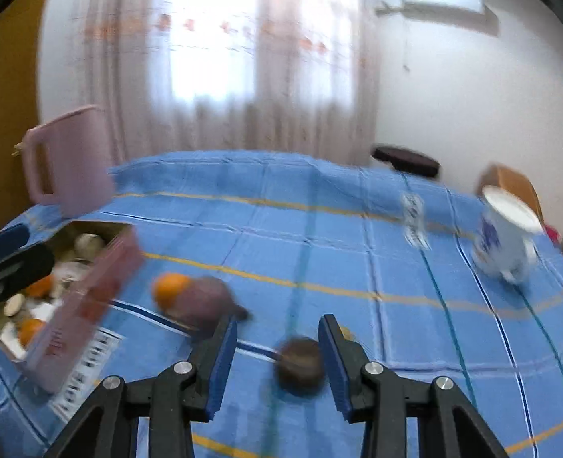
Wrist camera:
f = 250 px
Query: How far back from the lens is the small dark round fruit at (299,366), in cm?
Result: Close to 13.5 cm.
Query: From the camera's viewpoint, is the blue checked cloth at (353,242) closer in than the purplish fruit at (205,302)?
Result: No
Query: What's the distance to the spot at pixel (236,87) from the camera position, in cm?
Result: Estimated at 118.1 cm.
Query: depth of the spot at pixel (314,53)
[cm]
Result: That's 141.3 cm.
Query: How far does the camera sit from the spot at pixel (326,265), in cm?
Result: Roughly 25.6 cm.
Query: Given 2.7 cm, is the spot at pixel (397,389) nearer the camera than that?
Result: No
